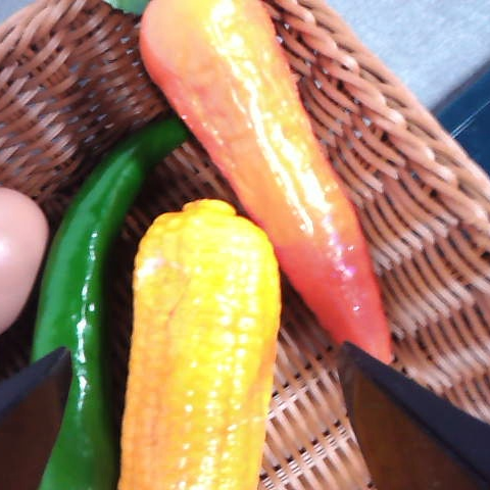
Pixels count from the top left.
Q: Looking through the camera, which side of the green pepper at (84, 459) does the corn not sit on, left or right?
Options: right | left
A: left
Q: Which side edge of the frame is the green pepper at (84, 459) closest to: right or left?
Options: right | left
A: left
